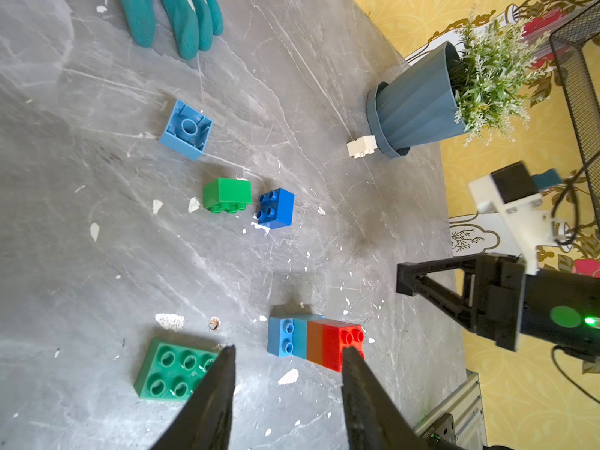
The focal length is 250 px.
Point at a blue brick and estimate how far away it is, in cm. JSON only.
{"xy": [275, 208], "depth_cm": 24.3}
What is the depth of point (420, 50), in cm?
64.0
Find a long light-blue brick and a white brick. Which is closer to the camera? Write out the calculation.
Long light-blue brick: pixel (287, 336), depth ≈ 24.1 cm
White brick: pixel (361, 147), depth ≈ 37.4 cm
Compare the depths: 24.1 < 37.4
Closer: long light-blue brick
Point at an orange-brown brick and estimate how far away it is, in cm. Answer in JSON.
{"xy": [314, 342], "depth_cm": 22.4}
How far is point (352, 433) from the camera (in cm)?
8.1
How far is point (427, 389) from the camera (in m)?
0.449
